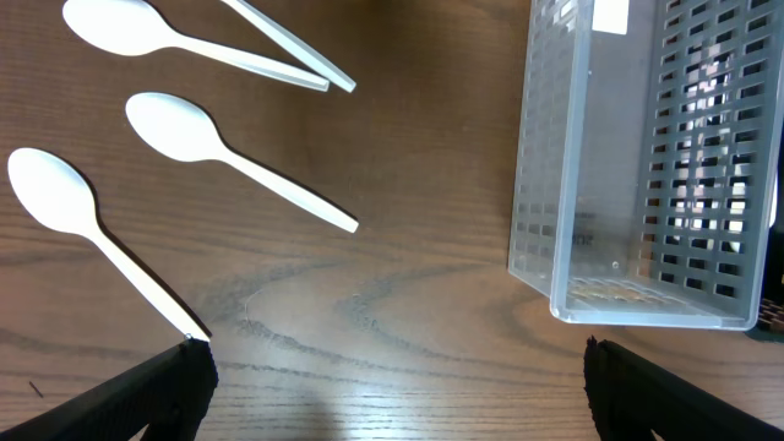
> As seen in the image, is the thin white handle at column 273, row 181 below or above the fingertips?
above
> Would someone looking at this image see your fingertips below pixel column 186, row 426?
no
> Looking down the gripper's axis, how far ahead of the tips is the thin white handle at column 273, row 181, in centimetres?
approximately 18.3 cm
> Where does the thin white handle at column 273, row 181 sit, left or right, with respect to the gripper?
left
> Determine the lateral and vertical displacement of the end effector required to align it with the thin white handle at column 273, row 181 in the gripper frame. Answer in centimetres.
left: 8.2 cm, down: 2.3 cm
